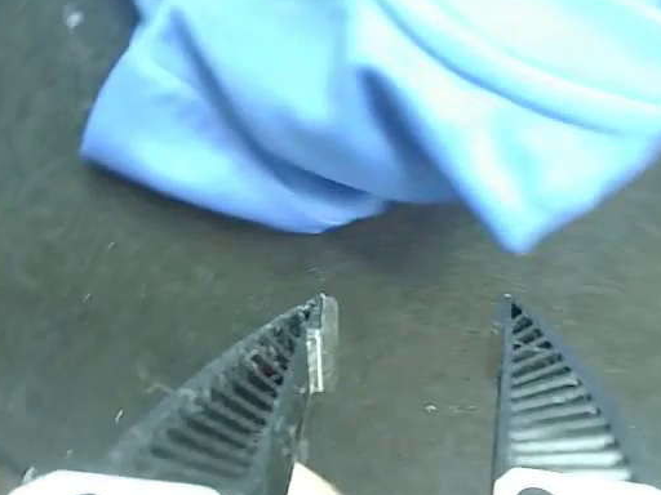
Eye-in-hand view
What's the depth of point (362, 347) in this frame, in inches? Point (362, 347) sits about 7.7 inches away.
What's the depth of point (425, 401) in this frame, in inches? Point (425, 401) sits about 8.0 inches away.
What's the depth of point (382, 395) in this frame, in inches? Point (382, 395) sits about 8.0 inches away.
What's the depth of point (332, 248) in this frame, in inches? Point (332, 248) sits about 7.3 inches away.
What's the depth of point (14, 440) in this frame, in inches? Point (14, 440) sits about 8.4 inches away.
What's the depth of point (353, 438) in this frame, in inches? Point (353, 438) sits about 8.2 inches away.
